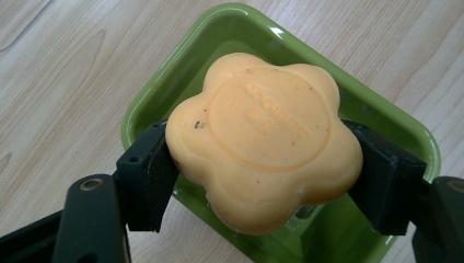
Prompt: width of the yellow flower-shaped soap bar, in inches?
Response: 2.0 inches

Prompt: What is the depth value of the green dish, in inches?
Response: 4.5 inches

